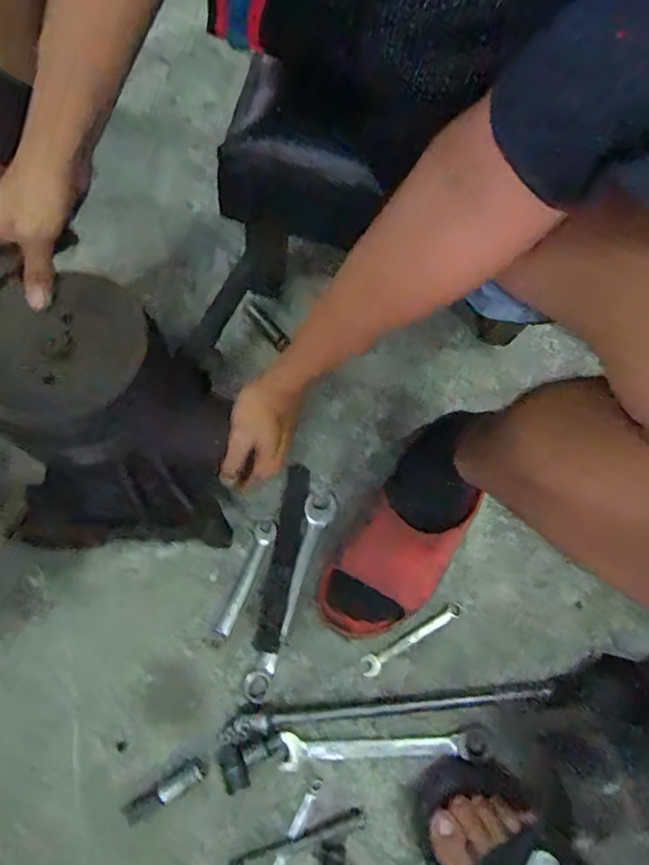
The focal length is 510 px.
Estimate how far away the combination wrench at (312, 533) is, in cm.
55.8
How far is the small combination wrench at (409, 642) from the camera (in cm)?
55.2
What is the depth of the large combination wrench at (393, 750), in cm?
51.2
